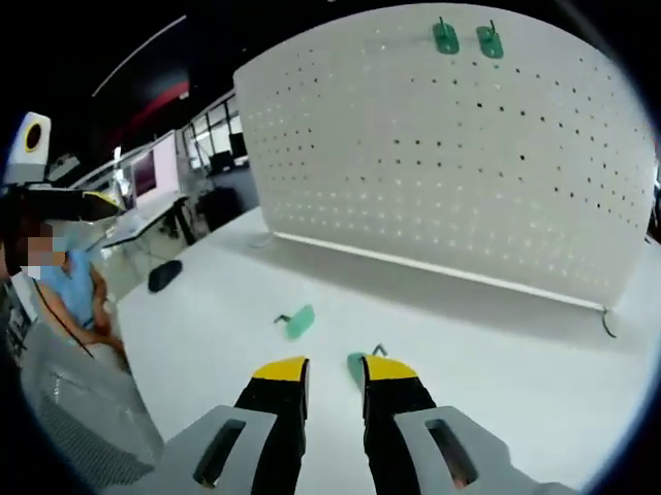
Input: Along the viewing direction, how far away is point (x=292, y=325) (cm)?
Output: 22.6
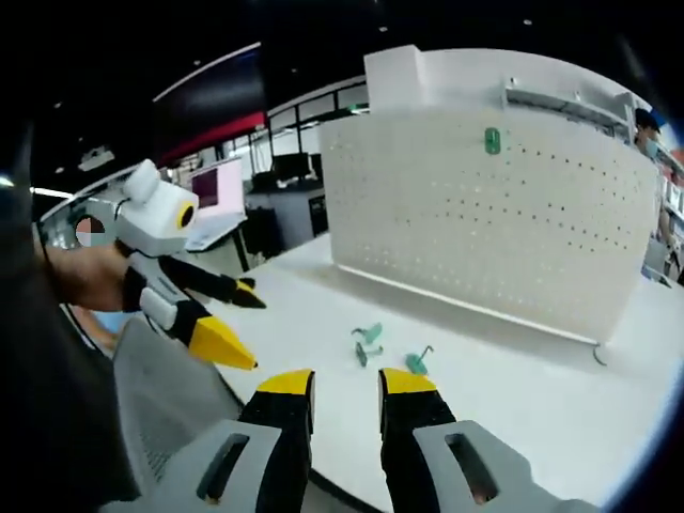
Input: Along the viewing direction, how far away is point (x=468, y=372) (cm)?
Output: 27.2
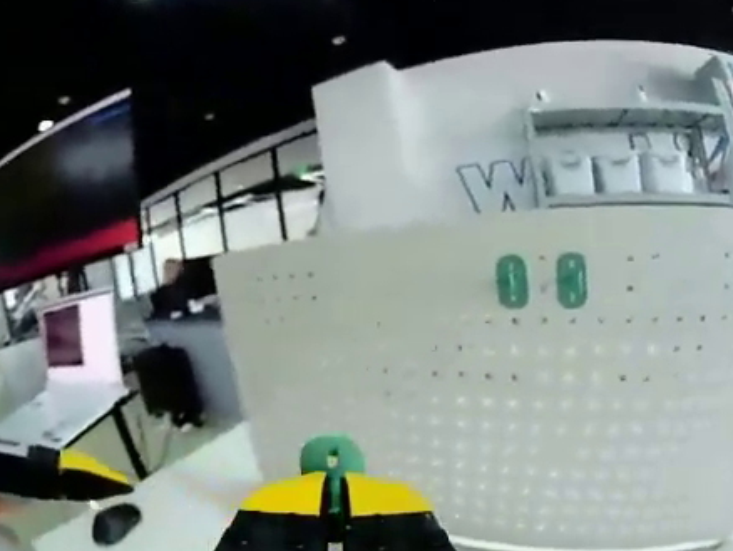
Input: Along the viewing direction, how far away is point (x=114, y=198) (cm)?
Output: 54.5
